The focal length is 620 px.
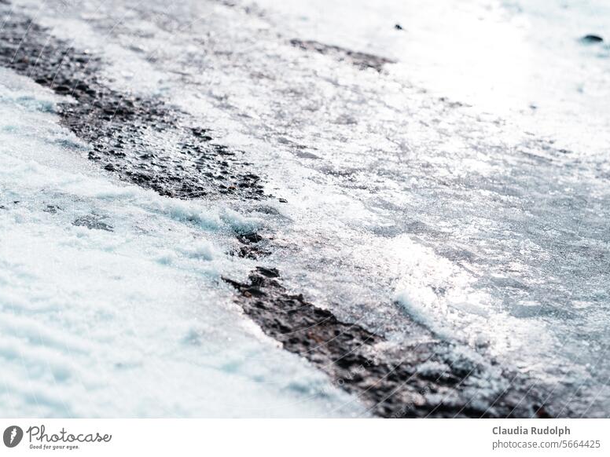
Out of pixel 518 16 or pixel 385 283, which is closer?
pixel 385 283

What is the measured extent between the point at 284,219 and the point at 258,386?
1.12m

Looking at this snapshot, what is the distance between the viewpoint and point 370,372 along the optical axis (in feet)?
7.44

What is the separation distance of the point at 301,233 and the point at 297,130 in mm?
1295

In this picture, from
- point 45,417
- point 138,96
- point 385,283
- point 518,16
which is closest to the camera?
point 45,417

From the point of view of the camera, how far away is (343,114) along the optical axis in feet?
14.5

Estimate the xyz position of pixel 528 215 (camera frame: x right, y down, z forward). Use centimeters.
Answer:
(123, -7, 342)

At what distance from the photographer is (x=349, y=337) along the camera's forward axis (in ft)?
7.88

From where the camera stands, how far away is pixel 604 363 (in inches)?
93.7

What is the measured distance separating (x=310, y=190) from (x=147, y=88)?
71.5 inches

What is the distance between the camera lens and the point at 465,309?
260 centimetres

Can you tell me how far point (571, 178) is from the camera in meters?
3.92

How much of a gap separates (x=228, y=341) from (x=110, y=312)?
476 mm

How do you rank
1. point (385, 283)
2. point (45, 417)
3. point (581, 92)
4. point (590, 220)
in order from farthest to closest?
point (581, 92) > point (590, 220) > point (385, 283) > point (45, 417)

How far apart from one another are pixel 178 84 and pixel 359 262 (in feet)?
8.23

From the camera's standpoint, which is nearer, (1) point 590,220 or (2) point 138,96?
(1) point 590,220

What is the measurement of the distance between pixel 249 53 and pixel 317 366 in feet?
12.4

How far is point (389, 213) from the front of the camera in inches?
128

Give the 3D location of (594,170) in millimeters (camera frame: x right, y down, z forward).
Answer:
(1901, -384, 4072)

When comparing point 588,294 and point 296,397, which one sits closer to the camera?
point 296,397

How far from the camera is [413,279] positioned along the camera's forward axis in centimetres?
275

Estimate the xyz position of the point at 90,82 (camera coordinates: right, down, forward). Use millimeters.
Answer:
(-1569, -1070, 4508)

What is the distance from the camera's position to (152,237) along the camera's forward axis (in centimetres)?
288
